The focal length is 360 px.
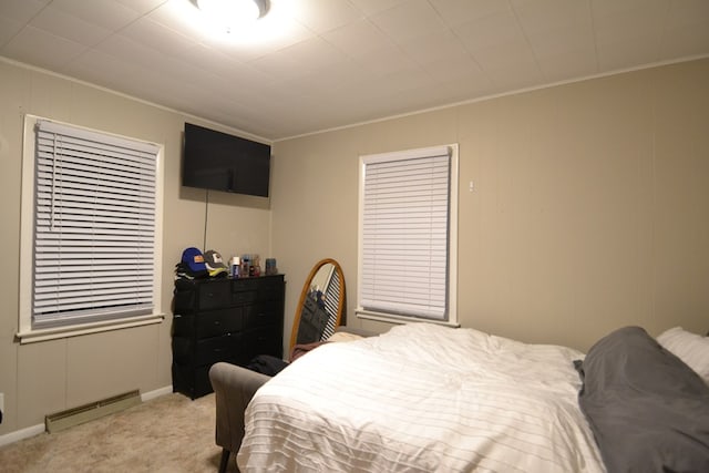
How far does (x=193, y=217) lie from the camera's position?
3480 mm

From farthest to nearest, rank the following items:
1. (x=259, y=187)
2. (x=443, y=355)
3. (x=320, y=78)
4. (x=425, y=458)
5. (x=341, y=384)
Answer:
(x=259, y=187), (x=320, y=78), (x=443, y=355), (x=341, y=384), (x=425, y=458)

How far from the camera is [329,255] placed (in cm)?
373

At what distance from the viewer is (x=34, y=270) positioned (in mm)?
2537

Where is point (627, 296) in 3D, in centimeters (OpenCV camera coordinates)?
(178, 39, 233)

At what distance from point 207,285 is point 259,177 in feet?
4.37

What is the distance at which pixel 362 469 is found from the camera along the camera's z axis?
4.44ft

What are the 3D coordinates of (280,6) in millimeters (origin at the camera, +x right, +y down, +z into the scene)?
(-359, -1123, 1747)

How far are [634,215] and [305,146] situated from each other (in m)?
3.00

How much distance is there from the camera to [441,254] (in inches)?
120

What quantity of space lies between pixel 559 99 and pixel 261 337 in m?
3.36

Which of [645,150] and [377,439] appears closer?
[377,439]

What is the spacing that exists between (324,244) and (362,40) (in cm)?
213

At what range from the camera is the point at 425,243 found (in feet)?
10.2

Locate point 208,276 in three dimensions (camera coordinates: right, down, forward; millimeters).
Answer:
(-1339, 367, 3295)

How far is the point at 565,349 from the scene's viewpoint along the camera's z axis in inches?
89.1

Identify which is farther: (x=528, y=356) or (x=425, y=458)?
(x=528, y=356)

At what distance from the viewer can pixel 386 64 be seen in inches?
92.4

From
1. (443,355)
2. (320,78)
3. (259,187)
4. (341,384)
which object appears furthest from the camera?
(259,187)

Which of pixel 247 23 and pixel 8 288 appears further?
pixel 8 288

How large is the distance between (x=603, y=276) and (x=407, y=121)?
1974 mm

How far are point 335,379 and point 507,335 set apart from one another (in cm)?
164

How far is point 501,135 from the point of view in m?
2.80
